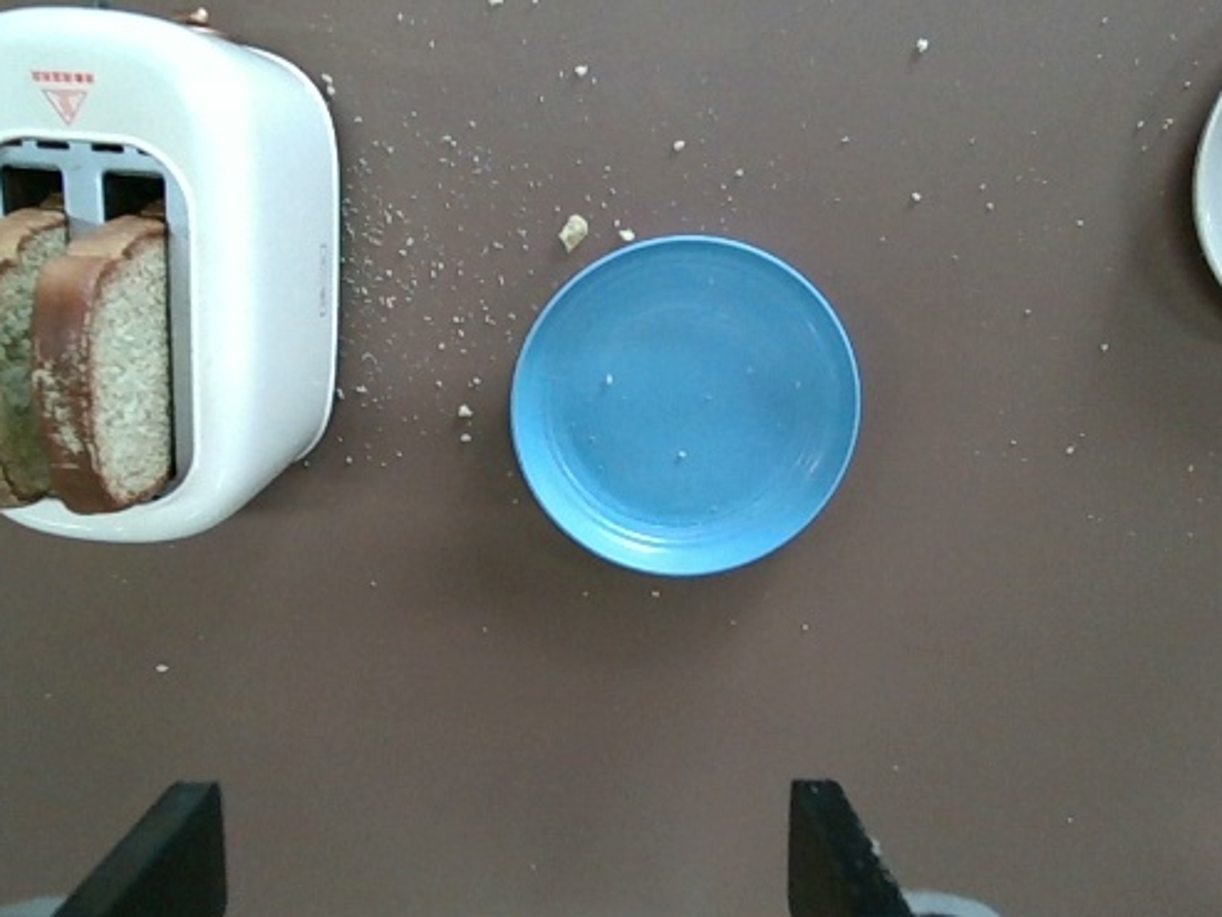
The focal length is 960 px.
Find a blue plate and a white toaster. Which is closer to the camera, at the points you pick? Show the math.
Blue plate: at (687, 380), depth ≈ 56.0 cm
White toaster: at (125, 112), depth ≈ 37.4 cm
Comparison: 37.4 < 56.0
Closer to the camera: white toaster
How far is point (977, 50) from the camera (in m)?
0.52
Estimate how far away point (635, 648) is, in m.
0.61
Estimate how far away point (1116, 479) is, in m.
0.58
